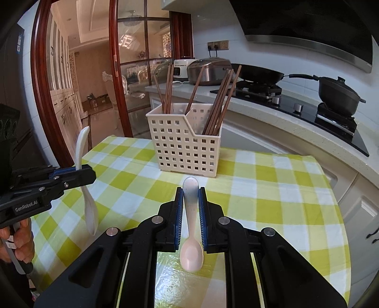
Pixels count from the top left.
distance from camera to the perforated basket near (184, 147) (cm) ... 30.1
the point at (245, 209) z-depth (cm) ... 25.6
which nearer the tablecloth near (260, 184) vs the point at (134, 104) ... tablecloth near (260, 184)
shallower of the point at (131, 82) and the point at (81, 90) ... point at (131, 82)
